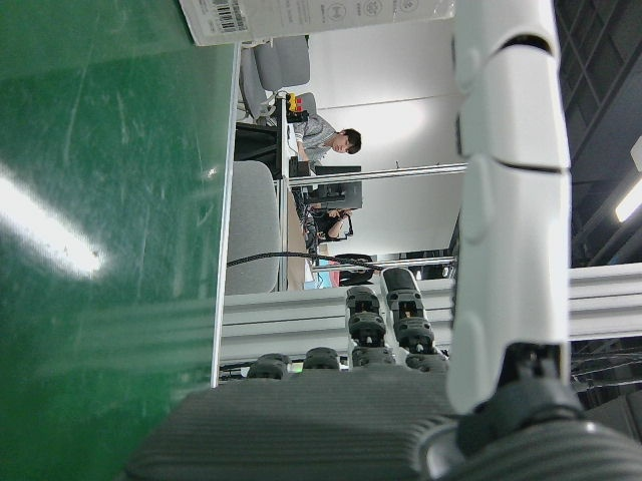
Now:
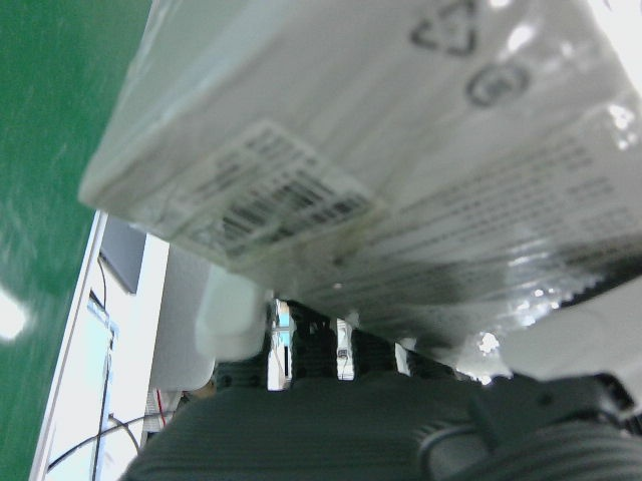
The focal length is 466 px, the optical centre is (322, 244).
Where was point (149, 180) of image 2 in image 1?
out of view
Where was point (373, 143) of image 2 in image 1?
out of view
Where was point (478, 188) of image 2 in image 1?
out of view
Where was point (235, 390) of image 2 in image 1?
on the gripper
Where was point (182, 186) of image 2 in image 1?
out of view
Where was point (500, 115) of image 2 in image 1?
out of view
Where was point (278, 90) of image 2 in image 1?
out of view
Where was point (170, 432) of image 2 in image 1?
on the gripper
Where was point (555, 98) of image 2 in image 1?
out of view
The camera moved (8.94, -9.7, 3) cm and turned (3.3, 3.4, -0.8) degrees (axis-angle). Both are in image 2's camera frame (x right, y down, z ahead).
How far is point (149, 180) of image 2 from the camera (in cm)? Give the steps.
Match in image 1: out of view, so can't triangulate
Estimated depth ≈ 7.7 cm
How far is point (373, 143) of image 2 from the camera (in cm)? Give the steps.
Match in image 1: out of view, so can't triangulate
Estimated depth ≈ 6.8 cm
